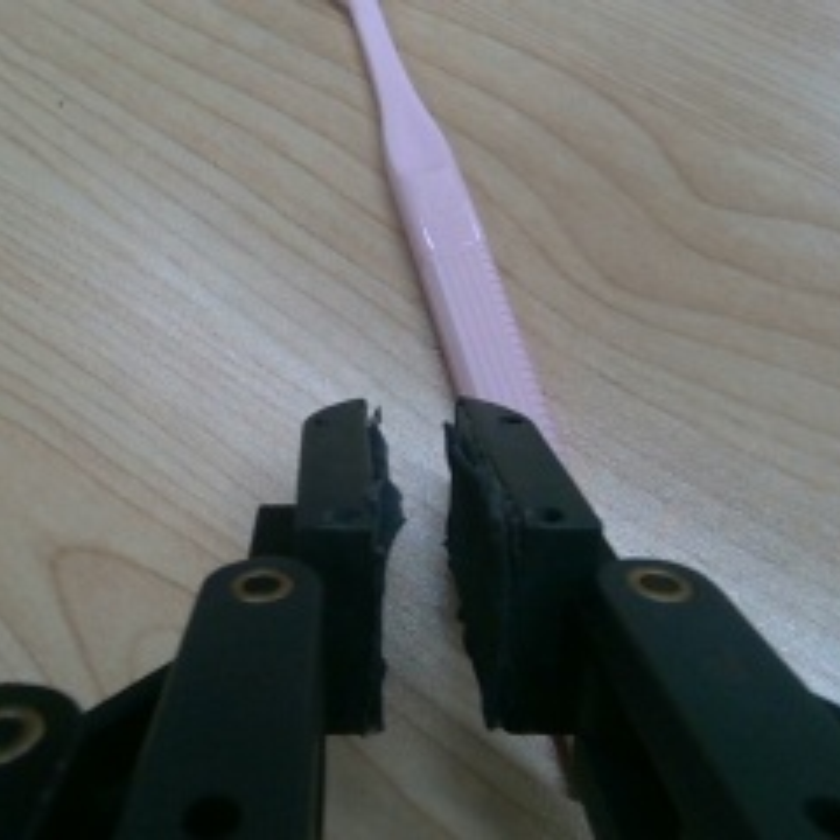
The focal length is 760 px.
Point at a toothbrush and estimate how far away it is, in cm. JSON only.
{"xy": [491, 376], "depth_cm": 12.6}
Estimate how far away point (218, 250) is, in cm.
14.4
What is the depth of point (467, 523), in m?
0.089
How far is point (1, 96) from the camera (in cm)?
16.7
